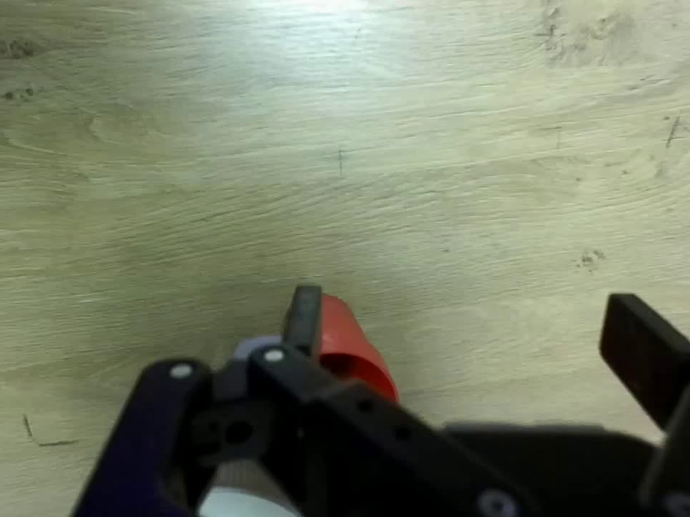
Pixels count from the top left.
the spot at (106,311) further than 53 cm from cam
nope
The spot at (203,35) and the spot at (11,266): distance in cm?
19.4
depth of the spot at (203,35)
(in cm)
32.3
what is distance between the spot at (106,311) and the spot at (307,158)
(in cm)
17.3
How far apart, point to point, are the spot at (396,205) and the spot at (48,92) in cm?
22.8
Need depth of the spot at (396,205) from the camera. (in cm)
36.7
How far is the spot at (501,154) from me, looking through this camera in cm?
36.6
